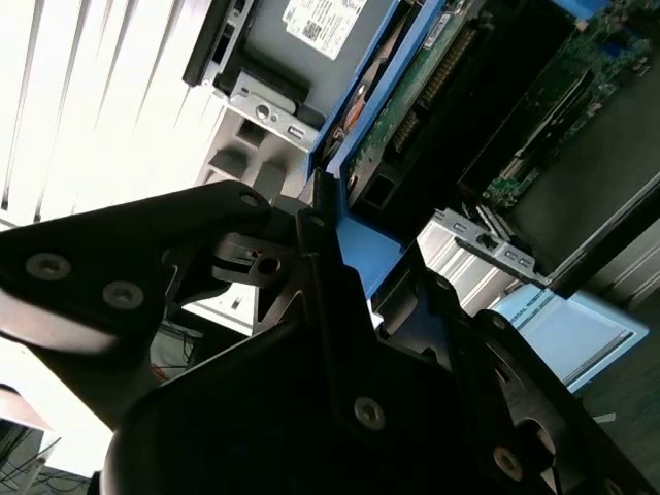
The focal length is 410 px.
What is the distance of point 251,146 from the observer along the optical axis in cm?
42.3

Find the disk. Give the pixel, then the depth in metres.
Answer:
(371,258), 0.134 metres

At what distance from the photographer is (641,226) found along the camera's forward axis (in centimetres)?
32.0

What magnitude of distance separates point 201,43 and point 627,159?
358 mm

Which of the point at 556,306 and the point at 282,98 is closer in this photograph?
the point at 282,98

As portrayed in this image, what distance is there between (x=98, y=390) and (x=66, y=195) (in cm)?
53.2

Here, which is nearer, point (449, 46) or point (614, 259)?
point (449, 46)

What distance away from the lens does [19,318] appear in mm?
63

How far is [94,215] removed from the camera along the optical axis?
81mm

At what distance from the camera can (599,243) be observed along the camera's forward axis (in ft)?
1.089

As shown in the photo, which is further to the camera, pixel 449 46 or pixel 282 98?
pixel 282 98

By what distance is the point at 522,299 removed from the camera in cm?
52.5

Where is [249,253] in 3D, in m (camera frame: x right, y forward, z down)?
(-0.021, 0.110, 0.002)

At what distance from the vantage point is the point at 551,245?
379 millimetres

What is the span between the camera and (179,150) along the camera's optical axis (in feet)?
1.544

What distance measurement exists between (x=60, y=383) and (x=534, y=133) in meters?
0.401

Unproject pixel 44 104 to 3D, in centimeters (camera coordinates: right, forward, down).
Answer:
(-31.3, 44.5, -15.5)

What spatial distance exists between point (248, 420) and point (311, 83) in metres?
0.262
